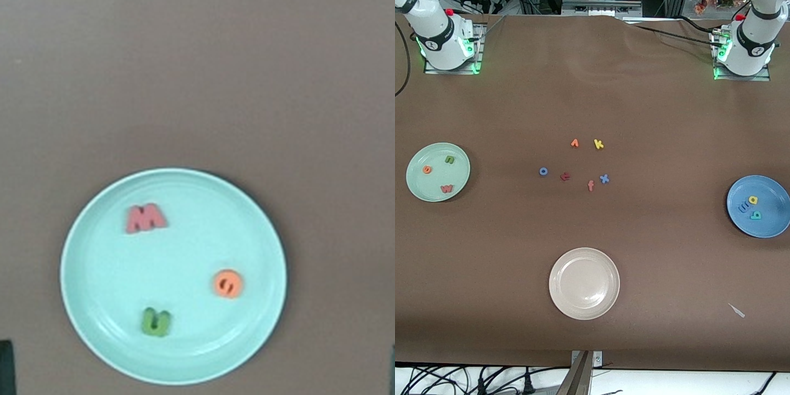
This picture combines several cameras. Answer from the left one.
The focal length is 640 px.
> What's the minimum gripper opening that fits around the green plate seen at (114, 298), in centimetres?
That'd be about 20.0 cm.
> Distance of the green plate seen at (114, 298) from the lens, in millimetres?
584 mm from the camera.
